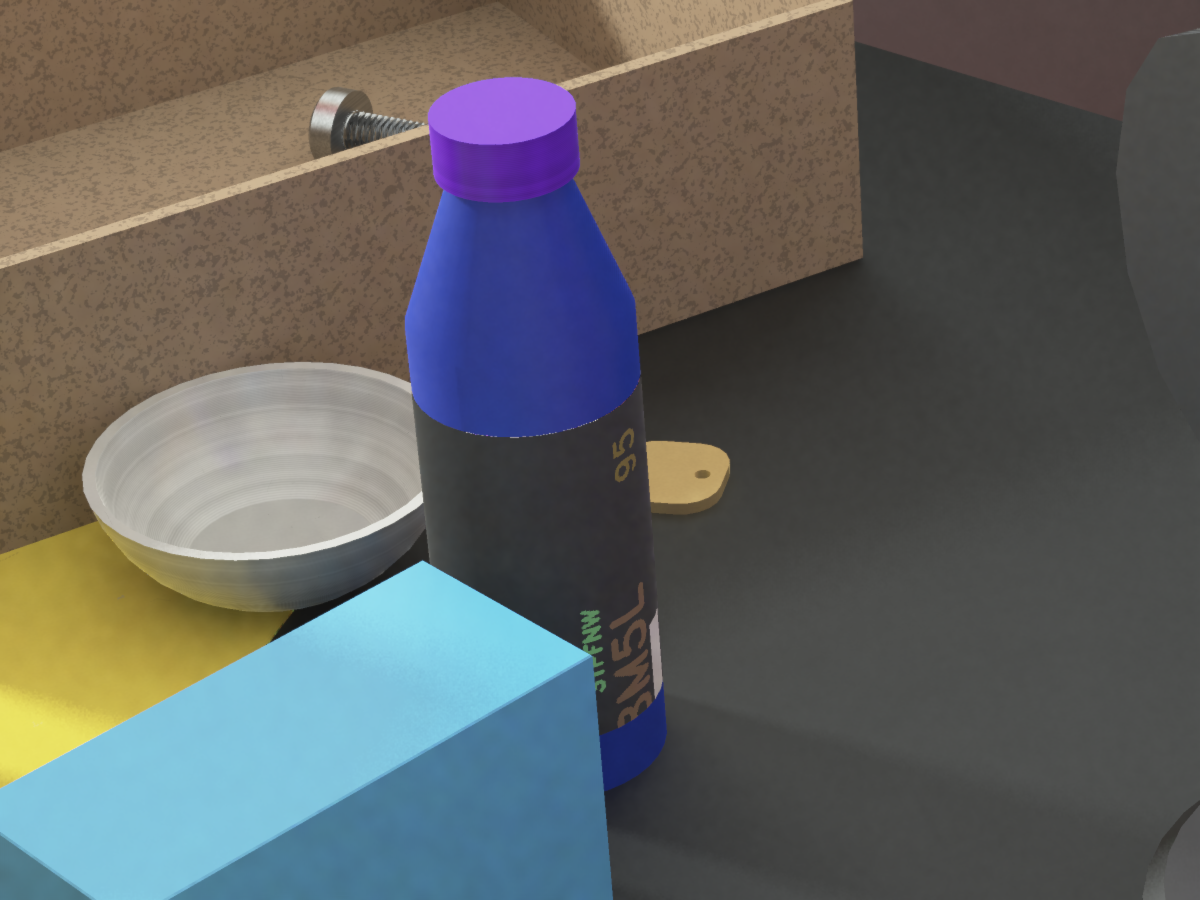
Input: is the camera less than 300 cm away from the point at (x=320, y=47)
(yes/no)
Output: Yes
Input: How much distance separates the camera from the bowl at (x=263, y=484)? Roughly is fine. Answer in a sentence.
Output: The depth at the bowl at (x=263, y=484) is 99 cm.
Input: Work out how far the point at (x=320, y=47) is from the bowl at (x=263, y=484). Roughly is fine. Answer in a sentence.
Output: The distance separating the point at (x=320, y=47) and the bowl at (x=263, y=484) is roughly 25 cm.
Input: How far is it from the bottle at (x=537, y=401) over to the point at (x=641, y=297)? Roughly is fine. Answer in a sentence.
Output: The vector from the bottle at (x=537, y=401) to the point at (x=641, y=297) has a length of 22 cm.
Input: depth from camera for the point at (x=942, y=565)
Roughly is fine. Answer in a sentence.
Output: The distance between the camera and the point at (x=942, y=565) comes out to 95 cm.
